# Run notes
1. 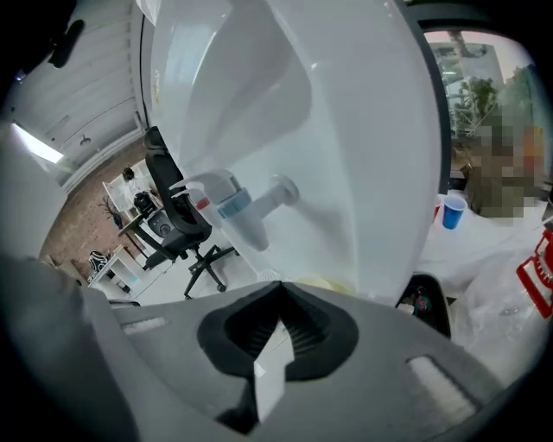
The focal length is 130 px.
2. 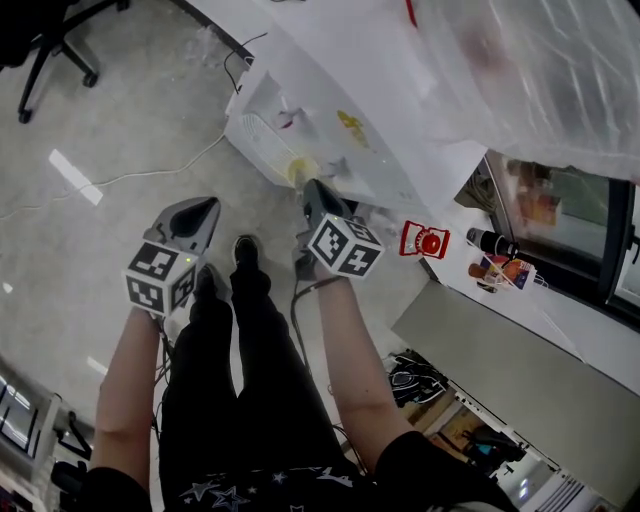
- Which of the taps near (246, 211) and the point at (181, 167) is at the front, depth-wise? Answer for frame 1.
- The taps near (246, 211) is nearer.
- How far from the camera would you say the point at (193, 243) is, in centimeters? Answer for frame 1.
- The camera is 85.9 cm from the point at (193, 243).
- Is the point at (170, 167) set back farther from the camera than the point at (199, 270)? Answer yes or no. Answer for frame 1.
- No
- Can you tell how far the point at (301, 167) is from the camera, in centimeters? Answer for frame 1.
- Maybe 8.0 cm.
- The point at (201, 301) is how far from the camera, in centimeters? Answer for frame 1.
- 5.8 cm or so.
